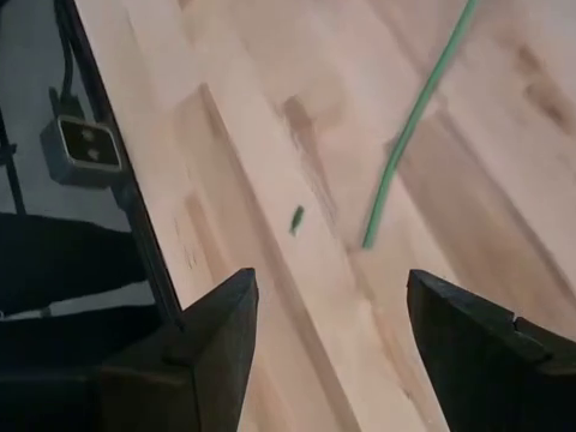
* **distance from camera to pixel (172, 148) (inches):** 12.3
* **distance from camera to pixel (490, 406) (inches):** 2.6
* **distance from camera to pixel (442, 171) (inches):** 8.4
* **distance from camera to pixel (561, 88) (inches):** 7.4
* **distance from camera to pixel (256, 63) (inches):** 11.0
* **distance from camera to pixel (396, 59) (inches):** 9.0
